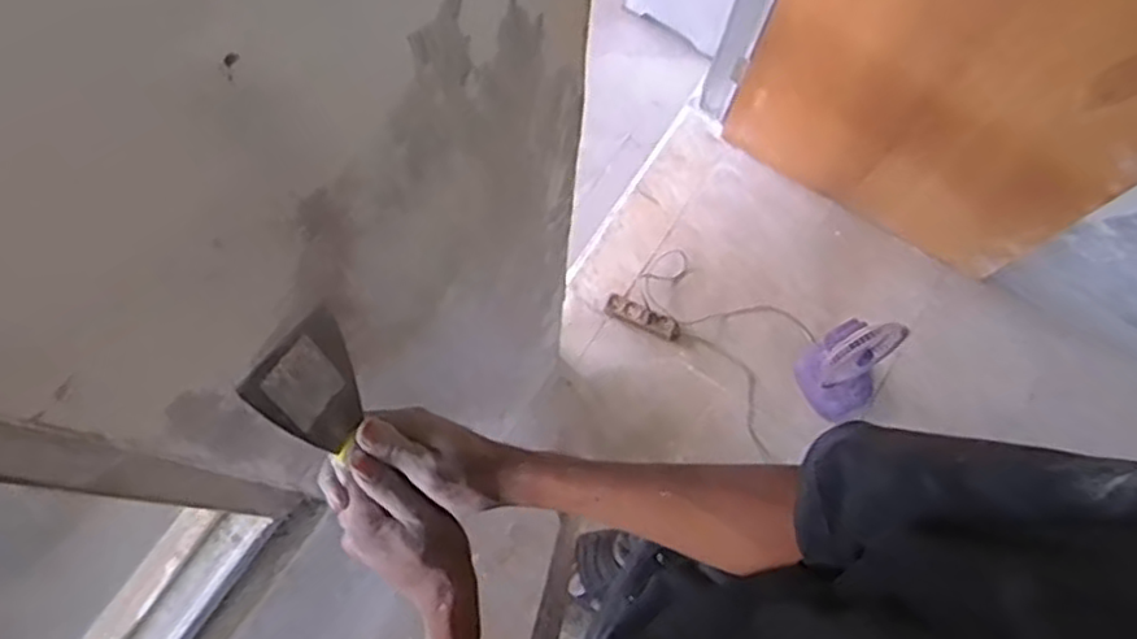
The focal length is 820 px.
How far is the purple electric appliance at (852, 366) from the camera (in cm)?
170.0
